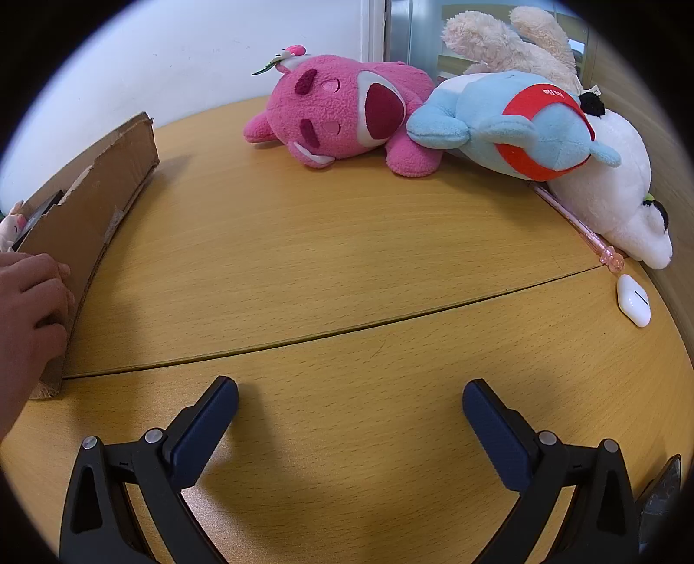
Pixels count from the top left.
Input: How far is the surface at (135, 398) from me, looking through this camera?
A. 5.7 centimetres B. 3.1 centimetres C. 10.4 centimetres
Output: C
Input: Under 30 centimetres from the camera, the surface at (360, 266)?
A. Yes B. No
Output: A
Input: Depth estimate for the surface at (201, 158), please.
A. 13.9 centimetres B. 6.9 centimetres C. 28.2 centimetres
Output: C
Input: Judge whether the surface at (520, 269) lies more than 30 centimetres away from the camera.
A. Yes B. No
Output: B
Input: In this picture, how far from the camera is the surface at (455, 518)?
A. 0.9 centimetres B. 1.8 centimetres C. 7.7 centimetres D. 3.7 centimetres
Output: C
